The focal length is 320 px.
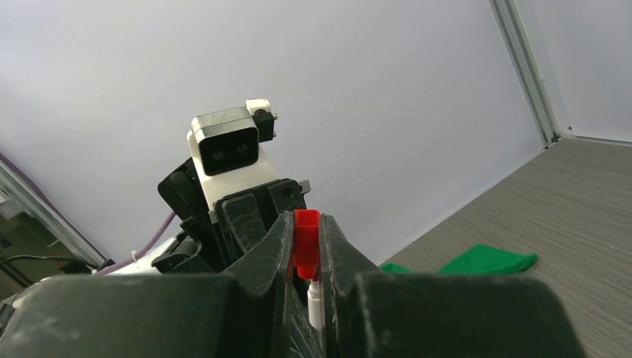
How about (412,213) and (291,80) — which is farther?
(412,213)

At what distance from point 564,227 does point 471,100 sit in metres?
0.341

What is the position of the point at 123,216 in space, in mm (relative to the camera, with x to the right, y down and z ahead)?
(-396, 71, 672)

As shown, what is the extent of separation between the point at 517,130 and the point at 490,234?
0.321m

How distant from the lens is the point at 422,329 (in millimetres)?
31

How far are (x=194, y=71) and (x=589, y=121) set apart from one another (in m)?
0.833

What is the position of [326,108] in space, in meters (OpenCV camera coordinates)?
(0.030, -0.159, 0.689)

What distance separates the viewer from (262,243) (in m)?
0.102

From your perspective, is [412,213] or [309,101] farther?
[412,213]

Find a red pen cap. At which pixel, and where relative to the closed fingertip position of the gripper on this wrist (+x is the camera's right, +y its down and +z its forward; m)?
(306, 242), offset (0.001, 0.001, -0.044)

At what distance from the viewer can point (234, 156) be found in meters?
0.231

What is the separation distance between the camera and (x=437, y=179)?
77.8cm

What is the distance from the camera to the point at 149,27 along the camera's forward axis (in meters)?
0.594

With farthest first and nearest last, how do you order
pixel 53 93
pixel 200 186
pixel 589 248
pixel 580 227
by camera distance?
pixel 53 93
pixel 580 227
pixel 589 248
pixel 200 186

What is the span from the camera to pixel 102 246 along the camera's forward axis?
0.679 metres

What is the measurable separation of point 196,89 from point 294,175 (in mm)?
267

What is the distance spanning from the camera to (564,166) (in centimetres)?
66.0

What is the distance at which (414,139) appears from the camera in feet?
2.438
